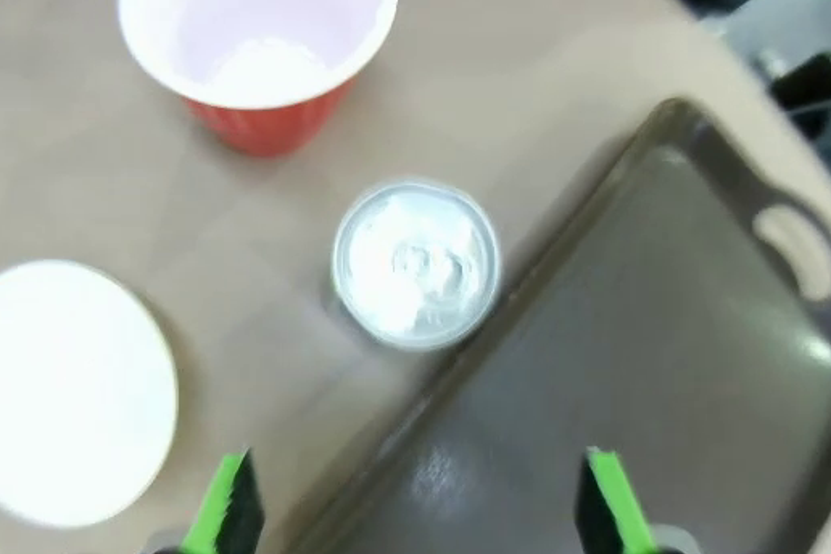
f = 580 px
**Question:** In a top-bottom mirrored copy of this photo, which side shows the cup near [255, 8], right or left?
A) right B) left
**Answer:** B) left

**Question:** If someone at the camera is told to take the rightmost of the two, which do they pick, the can near [416, 252] or the cup near [255, 8]?
A) the can B) the cup
**Answer:** A) the can

**Question:** When handing tools across in bottom-to-top image order, which of the can near [416, 252] or the cup near [255, 8] passes over first?
A) the cup B) the can
**Answer:** B) the can

